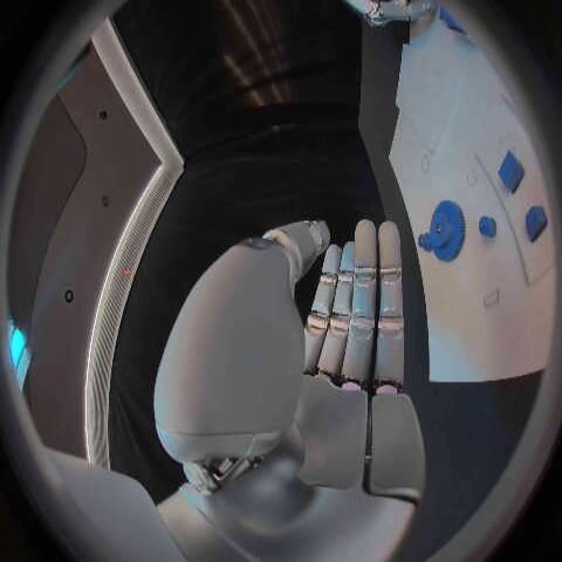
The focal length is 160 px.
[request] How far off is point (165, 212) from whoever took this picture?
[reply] 121.1 cm.
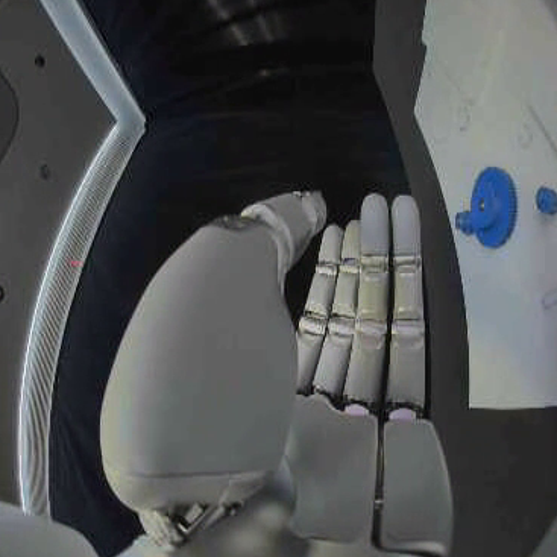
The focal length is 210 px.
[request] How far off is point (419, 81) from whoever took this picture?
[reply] 25.7 cm.
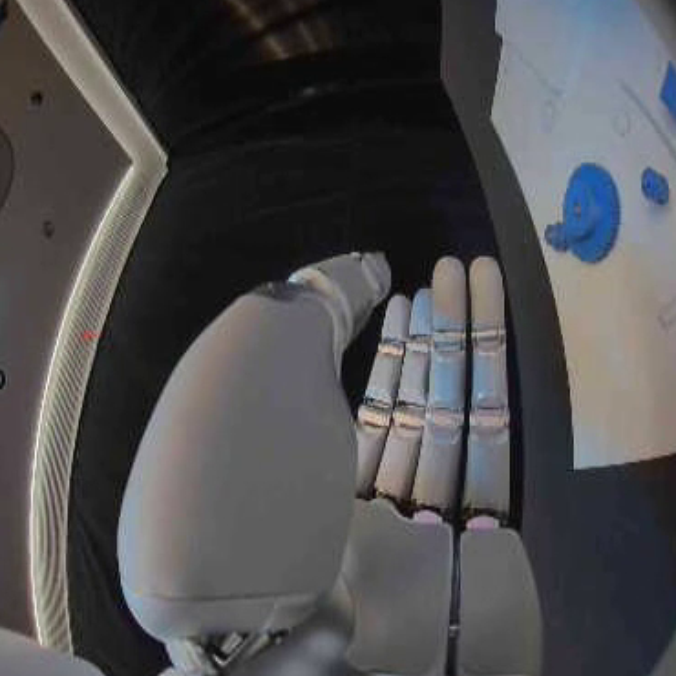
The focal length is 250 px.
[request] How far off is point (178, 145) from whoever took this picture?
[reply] 126.9 cm.
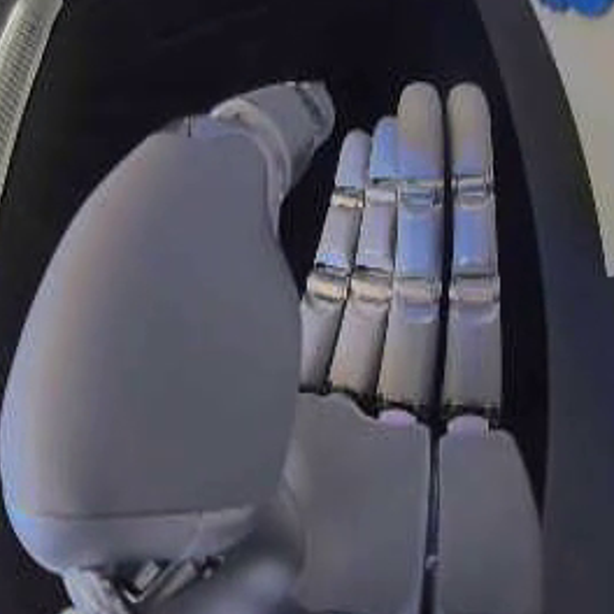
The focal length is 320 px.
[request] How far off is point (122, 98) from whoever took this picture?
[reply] 79.2 cm.
